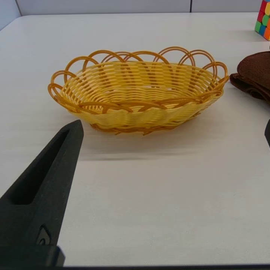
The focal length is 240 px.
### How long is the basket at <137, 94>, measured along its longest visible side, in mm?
Around 168 millimetres long.

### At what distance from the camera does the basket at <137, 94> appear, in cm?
It's roughly 29.7 centimetres from the lens.

